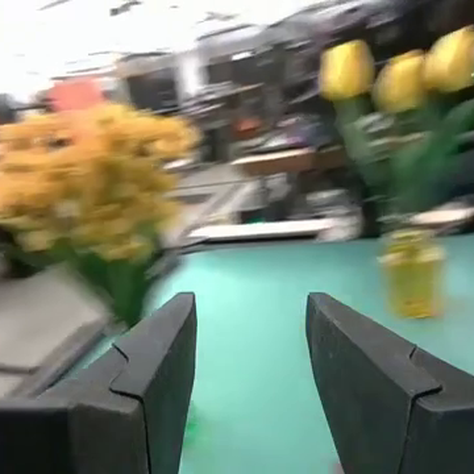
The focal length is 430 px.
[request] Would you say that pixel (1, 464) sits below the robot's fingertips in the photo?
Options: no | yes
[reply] yes
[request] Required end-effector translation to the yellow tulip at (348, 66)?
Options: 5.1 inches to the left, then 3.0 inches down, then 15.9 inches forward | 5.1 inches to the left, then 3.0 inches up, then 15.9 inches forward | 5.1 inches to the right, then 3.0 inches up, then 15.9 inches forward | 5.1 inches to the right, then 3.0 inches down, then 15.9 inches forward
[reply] 5.1 inches to the right, then 3.0 inches up, then 15.9 inches forward
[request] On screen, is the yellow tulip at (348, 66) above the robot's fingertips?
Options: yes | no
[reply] yes
